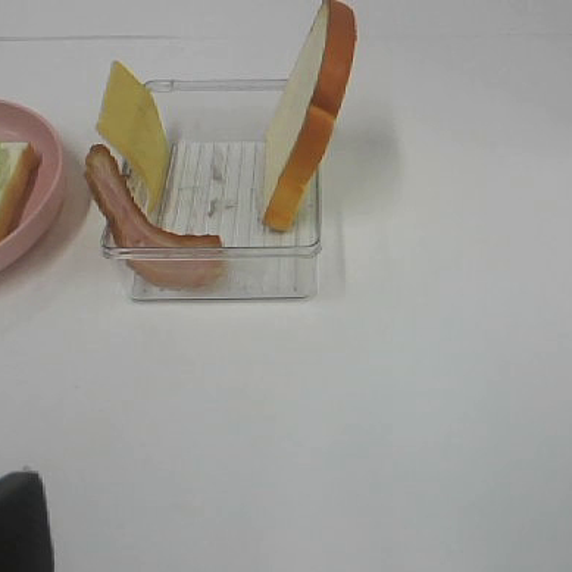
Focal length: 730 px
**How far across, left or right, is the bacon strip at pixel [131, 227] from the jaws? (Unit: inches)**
4.3 left

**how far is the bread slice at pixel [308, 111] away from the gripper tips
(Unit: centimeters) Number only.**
36.0

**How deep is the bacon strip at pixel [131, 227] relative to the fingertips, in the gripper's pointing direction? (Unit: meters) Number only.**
0.347

